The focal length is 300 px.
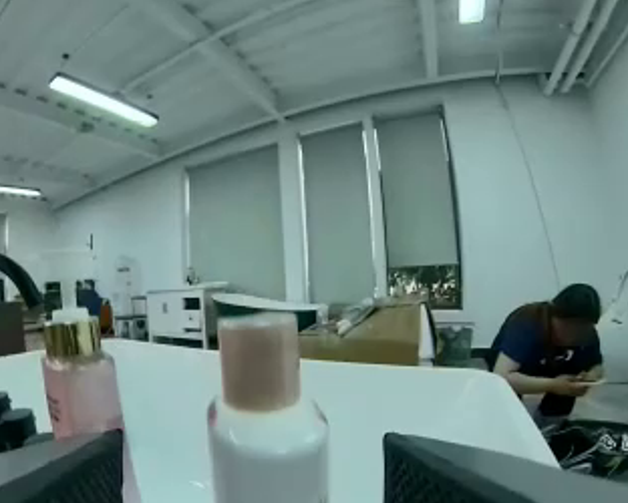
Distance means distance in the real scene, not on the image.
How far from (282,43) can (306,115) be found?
1121mm

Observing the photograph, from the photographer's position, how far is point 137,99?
9.367 feet

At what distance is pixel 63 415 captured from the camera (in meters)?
0.130

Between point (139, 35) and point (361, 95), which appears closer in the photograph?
point (139, 35)

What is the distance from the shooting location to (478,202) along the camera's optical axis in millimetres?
2917

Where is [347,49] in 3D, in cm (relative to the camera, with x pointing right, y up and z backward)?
(36.6, 190.4, -269.6)

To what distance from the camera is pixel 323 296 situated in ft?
11.320

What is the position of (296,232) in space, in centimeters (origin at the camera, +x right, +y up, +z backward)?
(-19.4, 22.5, -354.6)

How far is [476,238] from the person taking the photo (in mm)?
2903

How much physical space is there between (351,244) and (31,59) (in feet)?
11.916

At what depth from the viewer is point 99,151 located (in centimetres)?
376.4

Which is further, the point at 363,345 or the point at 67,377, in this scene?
the point at 363,345

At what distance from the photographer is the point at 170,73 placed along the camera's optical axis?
8.527 feet

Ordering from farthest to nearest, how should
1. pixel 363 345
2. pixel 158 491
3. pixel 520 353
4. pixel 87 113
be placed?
pixel 87 113
pixel 363 345
pixel 520 353
pixel 158 491

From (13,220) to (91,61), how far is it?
412.7cm

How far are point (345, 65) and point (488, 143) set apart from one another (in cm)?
159.7

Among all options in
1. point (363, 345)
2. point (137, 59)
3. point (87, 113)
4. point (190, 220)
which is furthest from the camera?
point (190, 220)

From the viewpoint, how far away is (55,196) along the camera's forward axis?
4.478m

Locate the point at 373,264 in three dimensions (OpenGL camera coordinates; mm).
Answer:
(630, -132, -3262)

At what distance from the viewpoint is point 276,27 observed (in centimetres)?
232.5

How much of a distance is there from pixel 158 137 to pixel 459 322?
4.300 meters

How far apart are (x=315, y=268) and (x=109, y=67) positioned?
9.754ft
